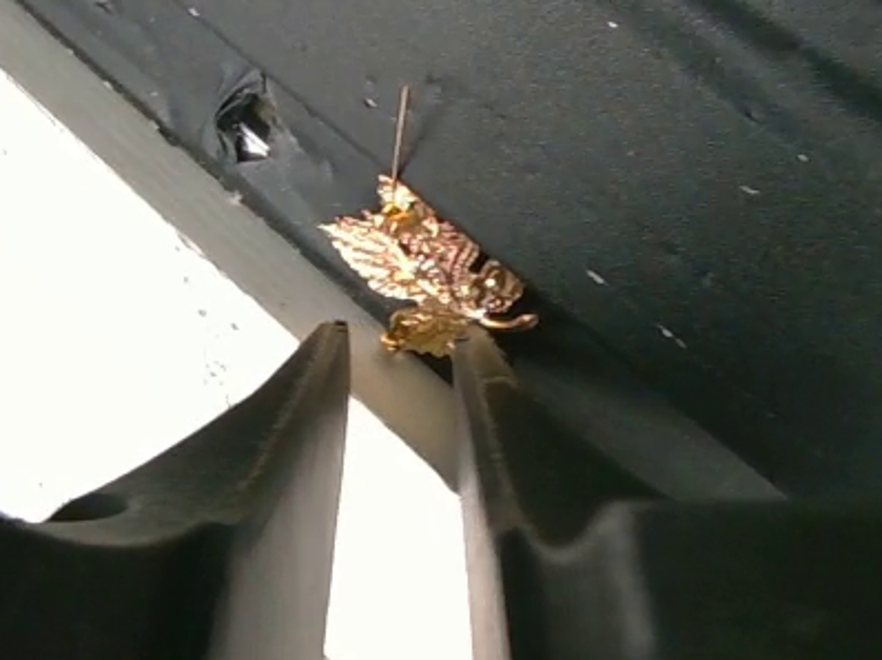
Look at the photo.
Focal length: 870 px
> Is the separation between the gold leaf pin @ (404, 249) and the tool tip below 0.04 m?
Yes.
